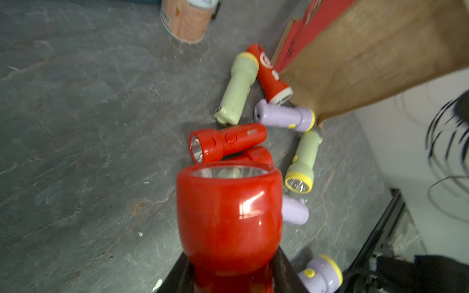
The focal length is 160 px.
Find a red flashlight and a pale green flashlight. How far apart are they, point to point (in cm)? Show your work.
Red flashlight: at (212, 143), depth ≈ 20.3 cm
Pale green flashlight: at (300, 175), depth ≈ 27.2 cm
Difference across the image ≈ 14.5 cm
Depth difference = 27.2 − 20.3 = 6.9 cm
Straight-line distance = √(difference across the image² + depth difference²) = √(14.5² + 6.9²) = 16.1 cm
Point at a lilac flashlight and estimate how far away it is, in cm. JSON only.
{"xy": [297, 118], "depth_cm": 30.9}
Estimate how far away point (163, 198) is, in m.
0.20
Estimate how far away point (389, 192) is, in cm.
50.2
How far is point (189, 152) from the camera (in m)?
0.23
